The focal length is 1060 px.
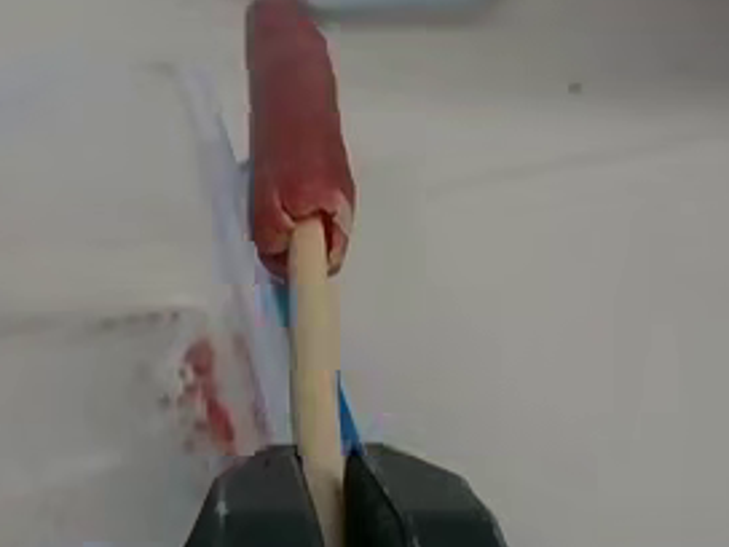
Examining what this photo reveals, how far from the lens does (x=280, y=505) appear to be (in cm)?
7.7

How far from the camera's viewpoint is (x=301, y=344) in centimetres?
10.7

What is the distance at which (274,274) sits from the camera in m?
0.126

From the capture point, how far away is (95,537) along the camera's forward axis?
20.5 centimetres

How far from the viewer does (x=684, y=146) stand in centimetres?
28.4

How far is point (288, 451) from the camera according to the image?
8.8cm

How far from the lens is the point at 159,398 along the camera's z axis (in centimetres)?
23.2

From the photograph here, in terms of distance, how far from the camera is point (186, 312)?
251mm
